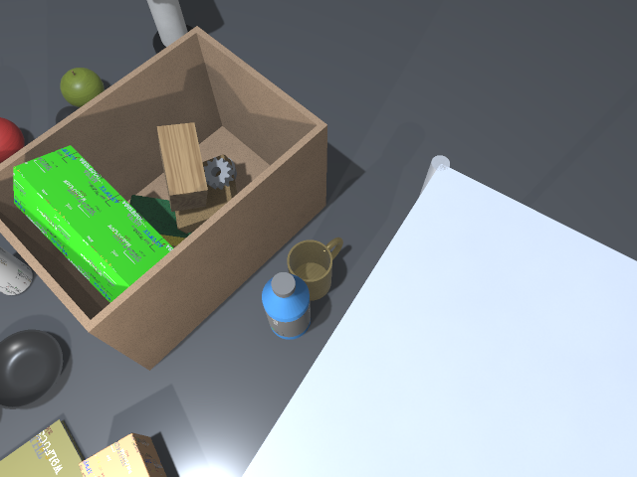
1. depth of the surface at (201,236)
607 mm
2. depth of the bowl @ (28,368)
752 mm
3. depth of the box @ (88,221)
600 mm
